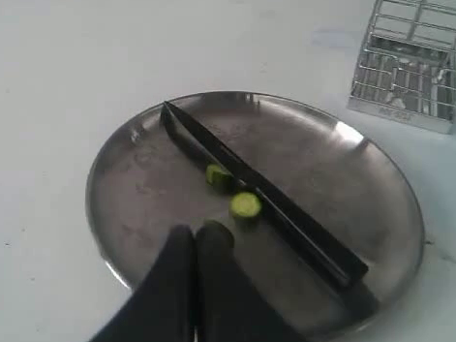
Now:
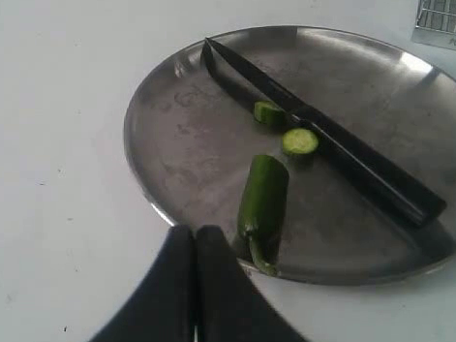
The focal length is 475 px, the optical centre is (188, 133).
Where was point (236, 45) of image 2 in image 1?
[192, 108]
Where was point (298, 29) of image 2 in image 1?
[247, 95]
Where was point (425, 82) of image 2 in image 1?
[356, 151]
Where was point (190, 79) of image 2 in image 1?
[148, 141]
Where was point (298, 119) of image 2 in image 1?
[244, 184]
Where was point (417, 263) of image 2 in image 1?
[342, 322]
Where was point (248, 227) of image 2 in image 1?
hidden
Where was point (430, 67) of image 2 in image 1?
[361, 136]
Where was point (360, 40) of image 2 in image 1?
[301, 107]
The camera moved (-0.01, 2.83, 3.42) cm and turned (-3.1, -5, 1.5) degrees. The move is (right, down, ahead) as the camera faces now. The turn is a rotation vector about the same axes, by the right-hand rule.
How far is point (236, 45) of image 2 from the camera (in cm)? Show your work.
In image 1: (192, 108)
Lens distortion: small
Without the rotation = (192, 108) rotated by (3.1, 5, -1.5) degrees = (233, 81)
Disparity in y = 81 - 45 = 36 px
Pixels from centre = 81 - 133 = -52 px
Depth = (focal length × move down - pixels from centre × move ahead) / disparity = (475 × 2.83 - (-52) × 3.42) / 36 = (1344.25 - (-177.84)) / 36 = 1522.09 / 36 = 42.3 cm
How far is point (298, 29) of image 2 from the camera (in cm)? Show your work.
In image 1: (247, 95)
Lens distortion: small
Without the rotation = (247, 95) rotated by (3.1, 5, -1.5) degrees = (289, 66)
Disparity in y = 66 - 29 = 37 px
Pixels from centre = 66 - 133 = -67 px
Depth = (focal length × move down - pixels from centre × move ahead) / disparity = (475 × 2.83 - (-67) × 3.42) / 37 = (1344.25 - (-229.14)) / 37 = 1573.39 / 37 = 42.5 cm
